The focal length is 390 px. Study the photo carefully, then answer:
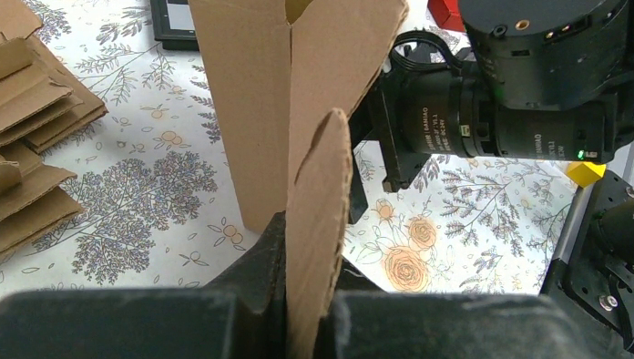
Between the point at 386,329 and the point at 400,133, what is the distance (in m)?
0.224

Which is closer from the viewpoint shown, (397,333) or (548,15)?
(397,333)

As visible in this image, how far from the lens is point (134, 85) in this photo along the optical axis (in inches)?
13.01

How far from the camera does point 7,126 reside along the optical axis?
0.220 meters

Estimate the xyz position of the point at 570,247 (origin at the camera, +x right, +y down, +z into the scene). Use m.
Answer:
(0.251, 0.067, 0.395)

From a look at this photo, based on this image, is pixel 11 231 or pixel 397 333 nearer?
pixel 397 333

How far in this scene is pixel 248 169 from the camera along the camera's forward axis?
9.64 inches

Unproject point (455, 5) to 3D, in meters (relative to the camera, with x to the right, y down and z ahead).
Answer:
(0.190, -0.239, 0.537)

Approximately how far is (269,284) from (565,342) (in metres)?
0.057

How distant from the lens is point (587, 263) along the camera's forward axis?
14.93 inches

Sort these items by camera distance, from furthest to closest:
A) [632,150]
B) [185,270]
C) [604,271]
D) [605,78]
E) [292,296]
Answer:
[632,150], [604,271], [185,270], [605,78], [292,296]

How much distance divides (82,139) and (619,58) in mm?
329

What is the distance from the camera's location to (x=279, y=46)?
0.558 feet

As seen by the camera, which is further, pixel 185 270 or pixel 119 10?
pixel 119 10

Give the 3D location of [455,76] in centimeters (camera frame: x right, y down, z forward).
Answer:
(7.8, -5.8, 22.3)

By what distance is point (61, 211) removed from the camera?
0.748 feet

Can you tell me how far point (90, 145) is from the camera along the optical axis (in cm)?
29.0

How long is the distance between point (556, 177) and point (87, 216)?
1.540ft

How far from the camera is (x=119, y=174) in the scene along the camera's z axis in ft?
0.939

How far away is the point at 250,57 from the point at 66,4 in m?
0.287

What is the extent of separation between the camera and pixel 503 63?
157 mm

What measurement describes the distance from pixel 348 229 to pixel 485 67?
0.613 ft

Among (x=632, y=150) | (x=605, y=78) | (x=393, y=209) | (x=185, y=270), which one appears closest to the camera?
(x=605, y=78)
